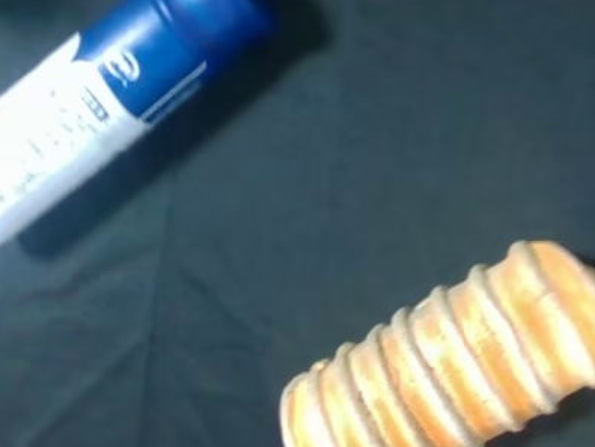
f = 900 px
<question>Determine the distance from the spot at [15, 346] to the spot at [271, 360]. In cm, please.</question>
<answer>about 13 cm</answer>
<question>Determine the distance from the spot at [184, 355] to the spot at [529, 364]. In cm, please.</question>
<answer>about 16 cm</answer>
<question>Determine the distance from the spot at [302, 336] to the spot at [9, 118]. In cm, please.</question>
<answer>about 16 cm</answer>
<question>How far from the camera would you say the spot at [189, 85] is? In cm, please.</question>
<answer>about 41 cm</answer>
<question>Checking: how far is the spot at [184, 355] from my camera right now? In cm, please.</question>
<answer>about 43 cm</answer>
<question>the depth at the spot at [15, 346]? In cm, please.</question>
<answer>about 45 cm</answer>
